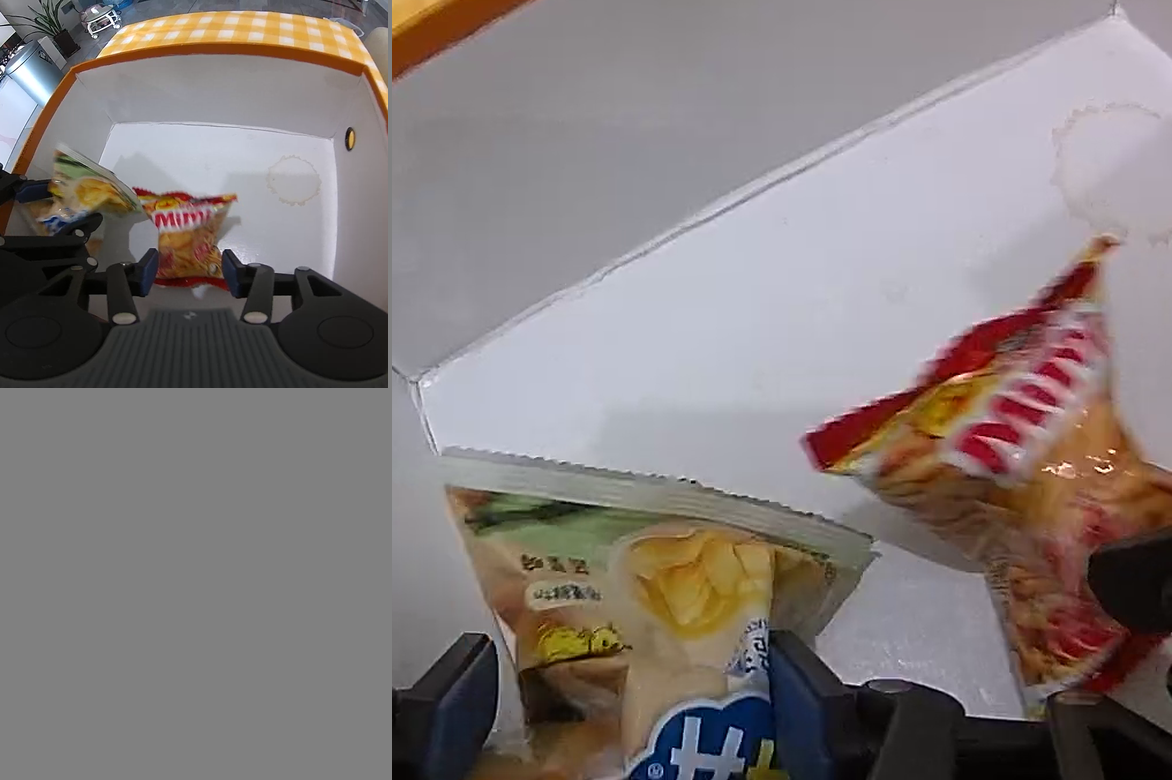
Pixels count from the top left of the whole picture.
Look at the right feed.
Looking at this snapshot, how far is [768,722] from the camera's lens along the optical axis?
0.405 feet

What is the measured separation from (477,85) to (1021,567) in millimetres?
166

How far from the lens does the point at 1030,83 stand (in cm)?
27.6

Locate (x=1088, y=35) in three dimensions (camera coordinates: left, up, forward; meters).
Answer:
(-0.116, 0.128, 0.282)

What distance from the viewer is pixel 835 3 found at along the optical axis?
22.6 centimetres

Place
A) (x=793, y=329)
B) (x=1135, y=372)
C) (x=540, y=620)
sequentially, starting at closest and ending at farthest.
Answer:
(x=540, y=620)
(x=1135, y=372)
(x=793, y=329)

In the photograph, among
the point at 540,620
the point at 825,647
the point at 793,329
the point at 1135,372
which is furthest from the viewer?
the point at 793,329

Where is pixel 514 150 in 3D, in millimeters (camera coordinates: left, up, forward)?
(68, 63, 211)

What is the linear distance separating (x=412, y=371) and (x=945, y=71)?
200mm

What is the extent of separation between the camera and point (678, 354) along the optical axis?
0.824ft

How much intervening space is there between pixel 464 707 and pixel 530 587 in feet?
0.07

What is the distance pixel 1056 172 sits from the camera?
25.9cm

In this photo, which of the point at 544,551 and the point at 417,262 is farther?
the point at 417,262

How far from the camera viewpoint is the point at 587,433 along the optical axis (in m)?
0.24

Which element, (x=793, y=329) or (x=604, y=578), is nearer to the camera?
(x=604, y=578)

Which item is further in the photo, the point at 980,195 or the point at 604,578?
the point at 980,195

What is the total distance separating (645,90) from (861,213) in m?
0.08

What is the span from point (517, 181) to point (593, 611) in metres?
0.14

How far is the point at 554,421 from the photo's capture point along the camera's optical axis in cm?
24.8

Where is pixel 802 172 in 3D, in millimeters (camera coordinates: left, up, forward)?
(-8, 70, 272)

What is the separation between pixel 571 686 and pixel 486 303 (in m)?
0.16

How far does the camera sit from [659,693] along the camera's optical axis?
0.391ft

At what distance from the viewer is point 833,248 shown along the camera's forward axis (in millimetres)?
259
